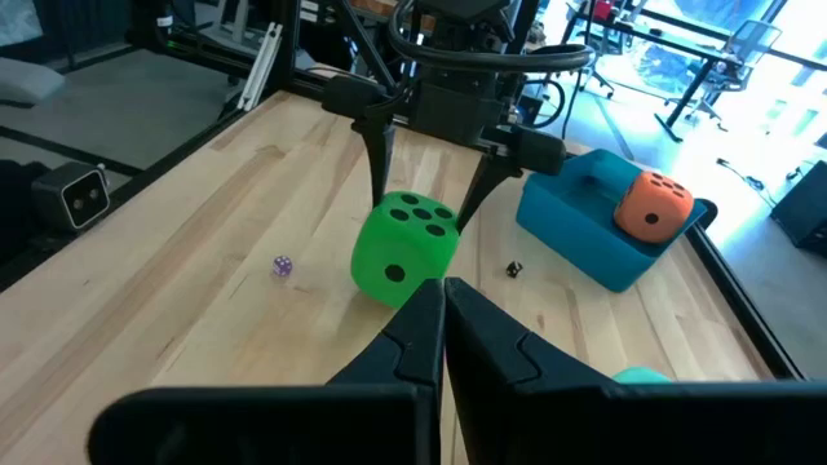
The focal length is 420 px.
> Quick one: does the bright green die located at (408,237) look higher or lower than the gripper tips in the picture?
higher
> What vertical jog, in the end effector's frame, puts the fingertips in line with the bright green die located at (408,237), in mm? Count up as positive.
-67
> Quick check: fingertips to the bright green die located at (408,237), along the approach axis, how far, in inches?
8.5
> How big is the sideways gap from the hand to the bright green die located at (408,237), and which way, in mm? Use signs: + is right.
-12
